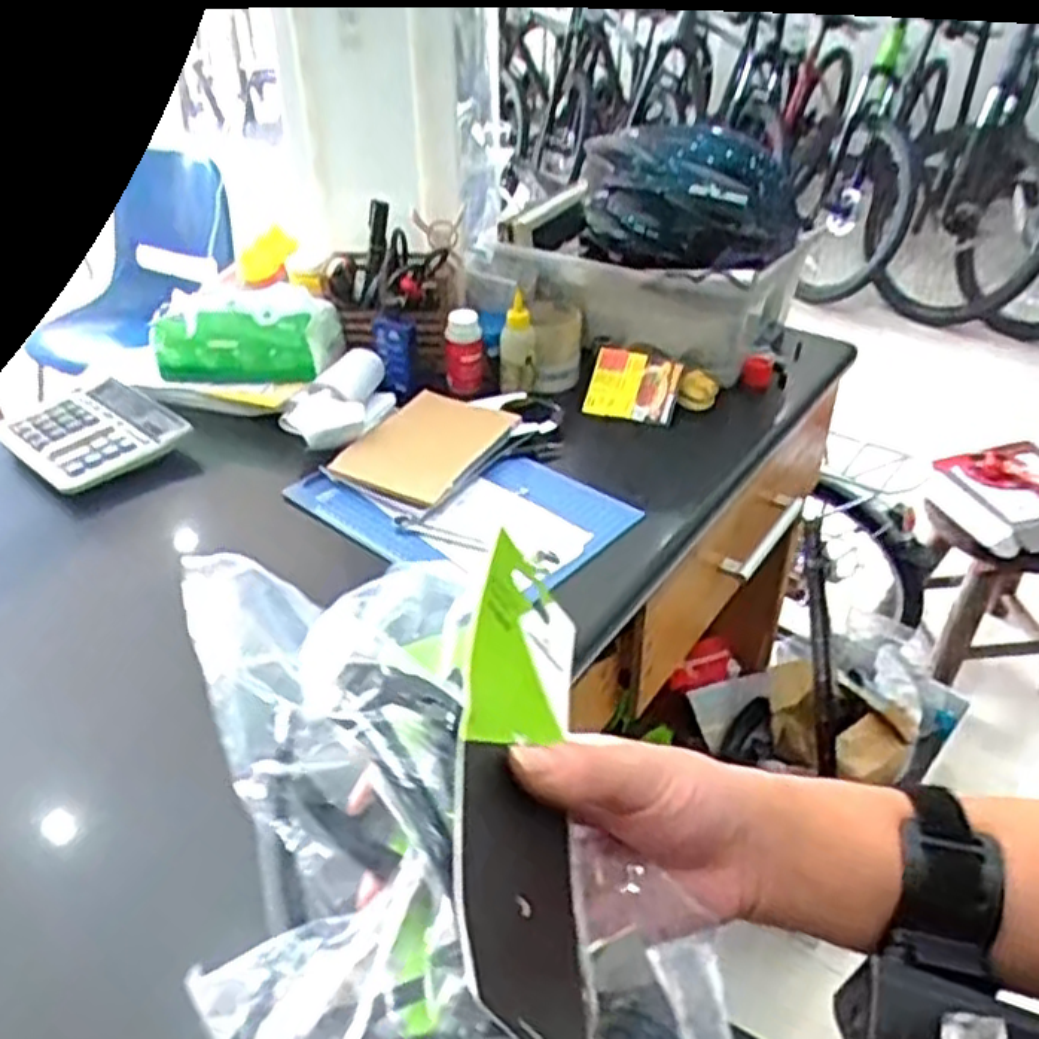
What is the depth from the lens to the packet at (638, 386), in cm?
111.3
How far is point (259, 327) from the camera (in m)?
1.067
